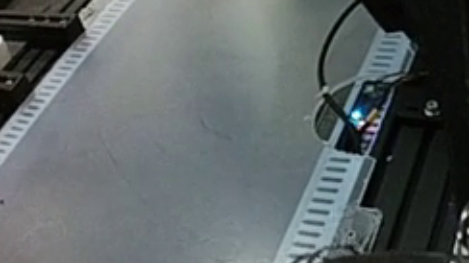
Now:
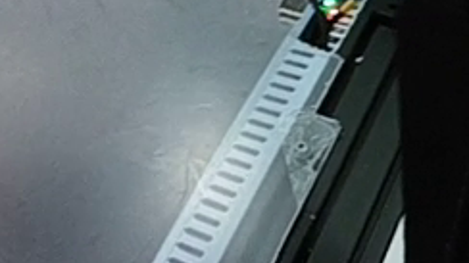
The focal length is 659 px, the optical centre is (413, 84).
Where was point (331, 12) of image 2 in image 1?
[359, 123]
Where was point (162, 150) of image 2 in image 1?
[231, 256]
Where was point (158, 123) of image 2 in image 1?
[224, 235]
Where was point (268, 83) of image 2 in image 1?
[314, 189]
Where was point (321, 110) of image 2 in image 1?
[364, 203]
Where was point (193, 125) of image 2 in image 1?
[255, 232]
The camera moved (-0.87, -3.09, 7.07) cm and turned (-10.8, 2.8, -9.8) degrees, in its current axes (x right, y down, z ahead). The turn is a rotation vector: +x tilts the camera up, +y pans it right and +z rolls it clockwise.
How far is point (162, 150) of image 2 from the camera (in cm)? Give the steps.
In image 1: (231, 256)
Lens distortion: too large to triangulate
Depth ≈ 41.5 cm
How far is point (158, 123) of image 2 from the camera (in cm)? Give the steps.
In image 1: (224, 235)
Lens distortion: too large to triangulate
Depth ≈ 42.7 cm
